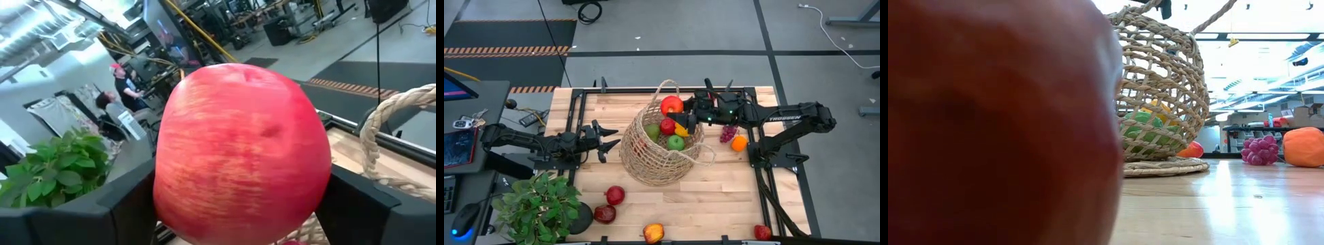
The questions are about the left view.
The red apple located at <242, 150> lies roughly 0.042 m from the fingertips.
